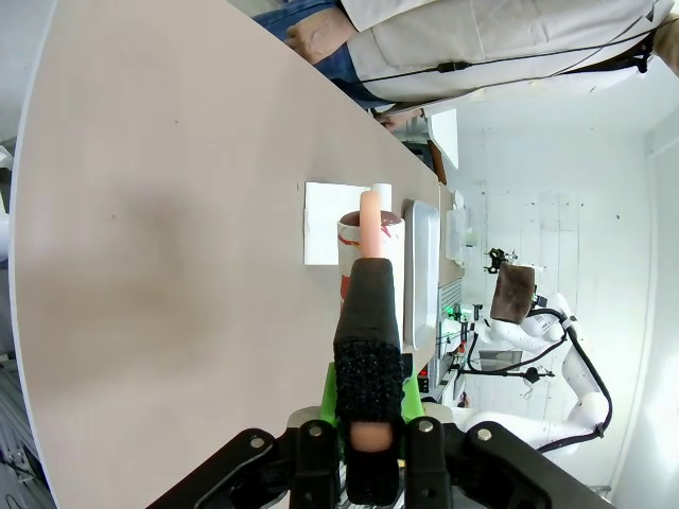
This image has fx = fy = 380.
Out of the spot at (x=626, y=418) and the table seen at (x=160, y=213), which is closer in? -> The table seen at (x=160, y=213).
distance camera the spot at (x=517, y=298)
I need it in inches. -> 38.6 inches.
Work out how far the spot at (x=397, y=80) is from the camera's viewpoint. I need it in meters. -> 0.674 meters.
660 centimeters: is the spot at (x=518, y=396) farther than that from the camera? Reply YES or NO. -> NO.
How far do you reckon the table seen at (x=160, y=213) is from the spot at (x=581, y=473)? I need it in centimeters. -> 467.9 centimeters.
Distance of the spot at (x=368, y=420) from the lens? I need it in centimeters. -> 10.4 centimeters.
